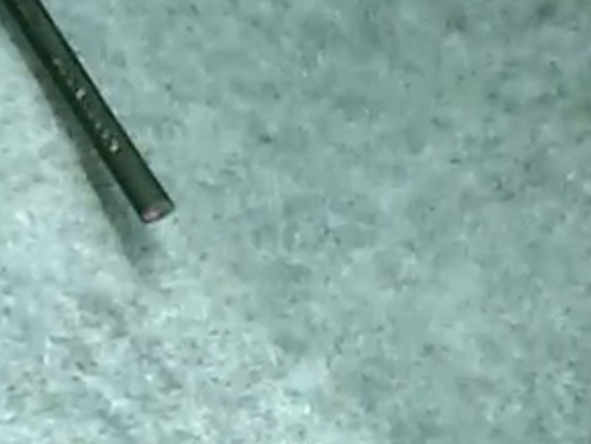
Looking through the camera, pixel x=244, y=86 is about 155 mm away.
The distance between the lens and pixel x=485, y=80 is 152 mm.
Comparing pixel x=270, y=440 and pixel x=82, y=21, the smaller distance from the camera belongs to pixel x=270, y=440.
In camera coordinates, pixel x=397, y=172 has a depth of 149 mm.
